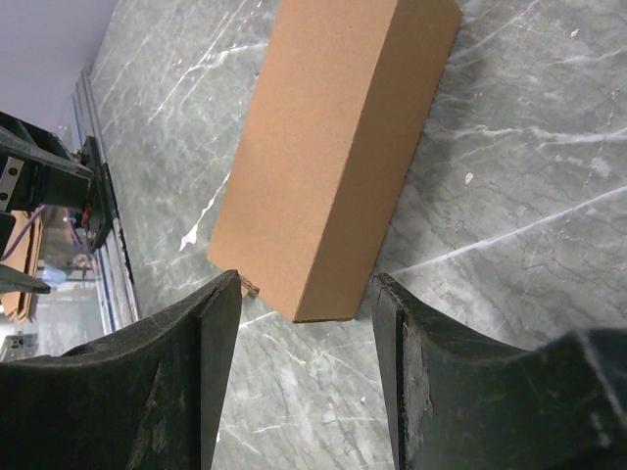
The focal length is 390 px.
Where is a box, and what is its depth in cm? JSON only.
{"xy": [351, 70], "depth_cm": 18.4}
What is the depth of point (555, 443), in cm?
3.9
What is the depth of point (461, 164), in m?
0.196
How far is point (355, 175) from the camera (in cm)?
18.7
